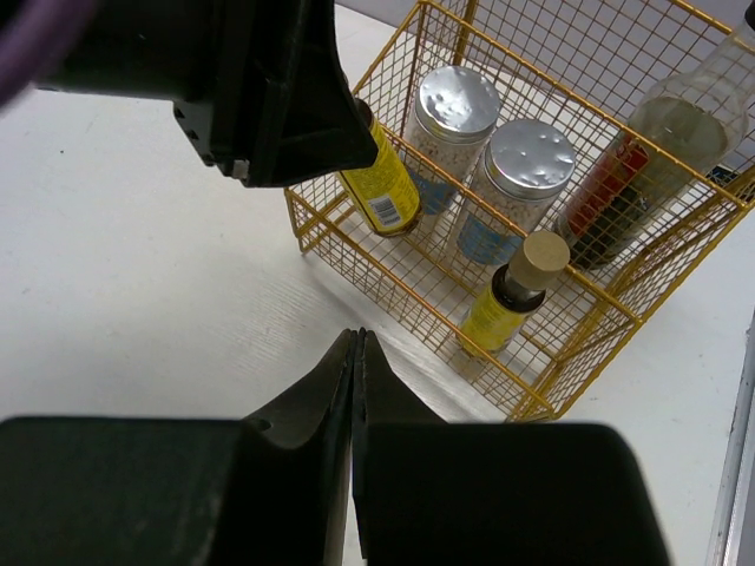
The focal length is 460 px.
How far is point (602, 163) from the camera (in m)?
0.33
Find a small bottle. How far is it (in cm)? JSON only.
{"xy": [514, 294], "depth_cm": 29.6}
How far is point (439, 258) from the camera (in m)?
0.44
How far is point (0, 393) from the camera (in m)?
0.40
